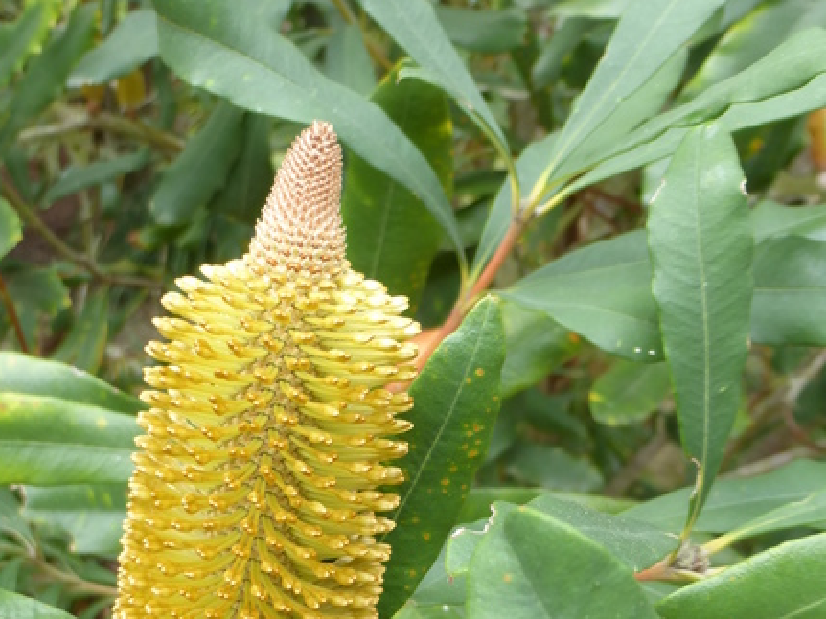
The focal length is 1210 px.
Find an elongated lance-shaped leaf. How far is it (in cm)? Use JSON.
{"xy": [702, 294], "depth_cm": 27.2}
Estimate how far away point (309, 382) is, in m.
0.241
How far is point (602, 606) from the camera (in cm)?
18.9
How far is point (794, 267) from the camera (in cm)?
32.0
